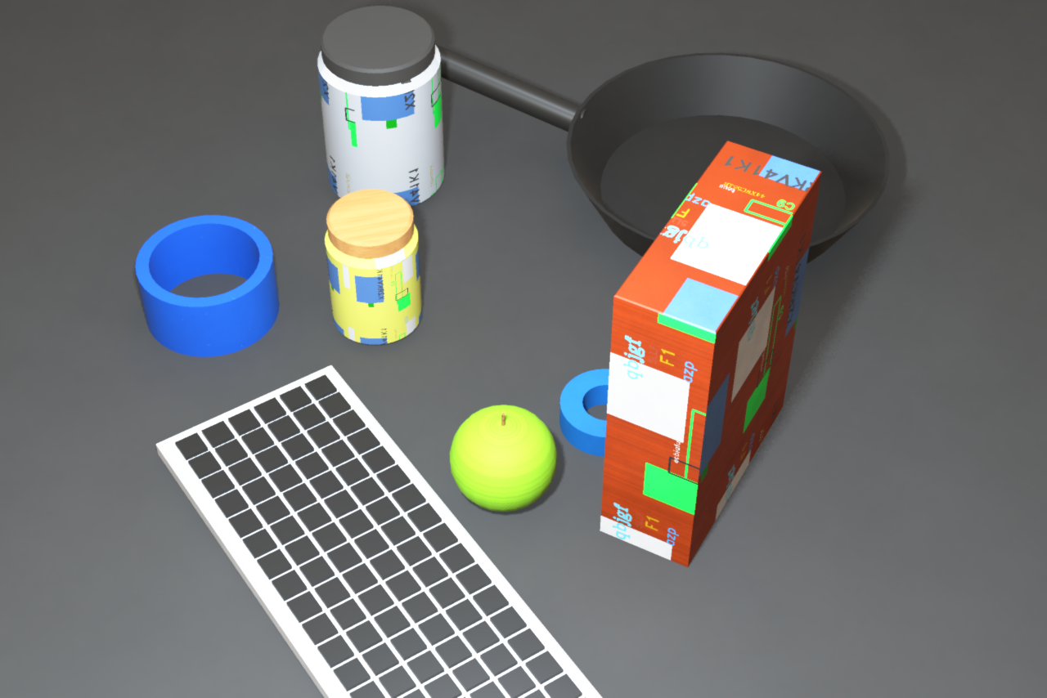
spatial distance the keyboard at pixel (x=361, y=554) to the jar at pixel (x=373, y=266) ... 20.0 cm.
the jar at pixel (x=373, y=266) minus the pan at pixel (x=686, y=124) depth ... -22.8 cm.
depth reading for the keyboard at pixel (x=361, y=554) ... 105.6 cm.
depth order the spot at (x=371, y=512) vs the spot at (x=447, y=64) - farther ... The spot at (x=447, y=64).
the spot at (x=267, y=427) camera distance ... 112.9 cm.
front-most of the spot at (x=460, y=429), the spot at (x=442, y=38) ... The spot at (x=460, y=429).
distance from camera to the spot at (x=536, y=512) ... 109.7 cm.
